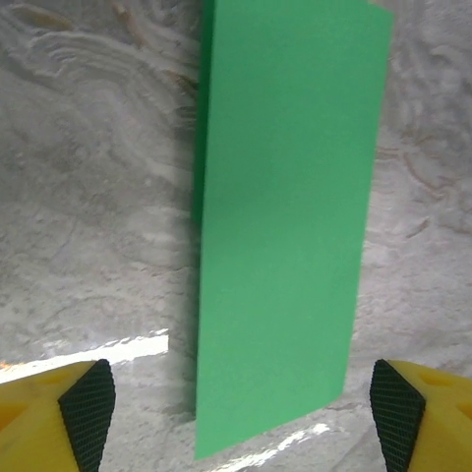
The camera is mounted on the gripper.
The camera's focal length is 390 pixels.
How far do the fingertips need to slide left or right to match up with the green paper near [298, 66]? 0.9 in right
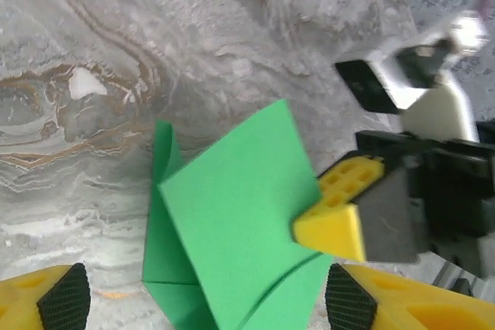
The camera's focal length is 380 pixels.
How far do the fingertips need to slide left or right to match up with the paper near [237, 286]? 0.6 in right
